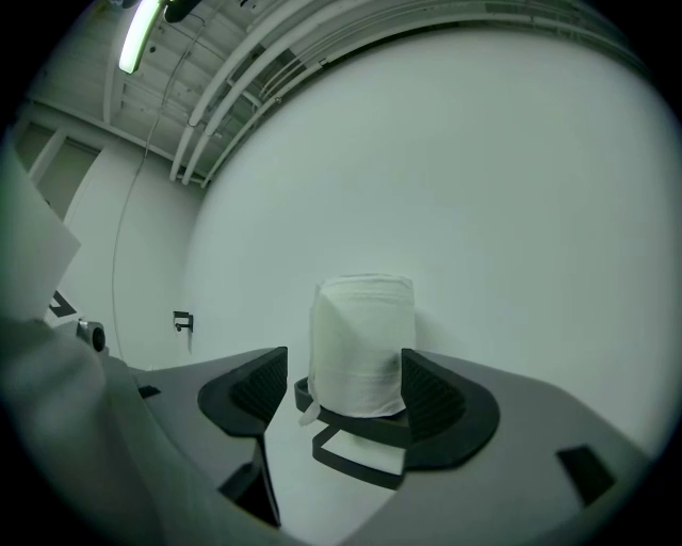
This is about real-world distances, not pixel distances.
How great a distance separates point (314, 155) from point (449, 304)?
402mm

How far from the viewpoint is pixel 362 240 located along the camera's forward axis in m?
0.214

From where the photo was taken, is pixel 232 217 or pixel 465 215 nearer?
pixel 465 215

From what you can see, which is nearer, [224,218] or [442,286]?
[442,286]

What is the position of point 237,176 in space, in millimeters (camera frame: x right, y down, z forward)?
(-591, -532, 737)

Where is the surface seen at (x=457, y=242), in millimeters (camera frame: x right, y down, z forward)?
(124, -30, 149)

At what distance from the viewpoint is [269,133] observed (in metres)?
0.661

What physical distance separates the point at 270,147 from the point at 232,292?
605 millimetres

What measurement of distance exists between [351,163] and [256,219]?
310 millimetres

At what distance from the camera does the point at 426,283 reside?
160 mm

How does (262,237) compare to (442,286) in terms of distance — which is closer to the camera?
(442,286)

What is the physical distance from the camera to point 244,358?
2.42 inches

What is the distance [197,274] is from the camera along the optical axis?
2.476 ft

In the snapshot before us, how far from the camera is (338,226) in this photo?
0.243 m

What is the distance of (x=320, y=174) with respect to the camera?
0.300 metres

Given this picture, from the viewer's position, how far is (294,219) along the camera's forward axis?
1.020 feet

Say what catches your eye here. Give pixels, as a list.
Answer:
- roll (361, 344)
- holder (357, 440)

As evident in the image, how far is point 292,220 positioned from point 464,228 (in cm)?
29.3
